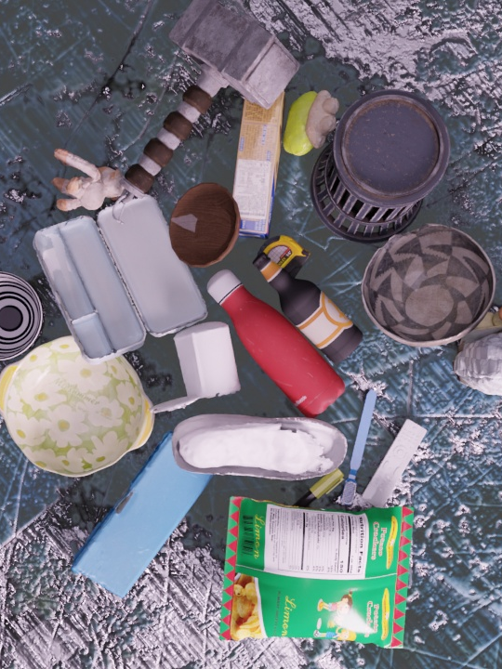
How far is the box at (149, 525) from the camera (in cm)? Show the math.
Edge pixels: (172, 435), (71, 569)
Physical size across the view ≈ 23.4 cm
Size in the image = sqrt((172 - 71)^2 + (569 - 435)^2) = 168 px
Focal length ≈ 850 px
Depth = focal length * physical size / size in the image = 850 * 23.4 / 168 = 118.4 cm
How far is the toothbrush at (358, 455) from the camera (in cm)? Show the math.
Edge pixels: (370, 389), (345, 506)
Physical size across the view ≈ 17.0 cm
Size in the image = sqrt((370 - 345)^2 + (506 - 389)^2) = 120 px
Depth = focal length * physical size / size in the image = 850 * 17.0 / 120 = 120.4 cm
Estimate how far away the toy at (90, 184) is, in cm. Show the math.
Edge pixels: (52, 180), (123, 179)
Physical size across the view ≈ 9.8 cm
Size in the image = sqrt((123 - 52)^2 + (180 - 179)^2) = 71 px
Depth = focal length * physical size / size in the image = 850 * 9.8 / 71 = 117.3 cm
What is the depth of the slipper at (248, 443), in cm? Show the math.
Edge pixels: (170, 444), (346, 453)
Physical size across the view ≈ 24.0 cm
Size in the image = sqrt((346 - 170)^2 + (453 - 444)^2) = 176 px
Depth = focal length * physical size / size in the image = 850 * 24.0 / 176 = 115.9 cm
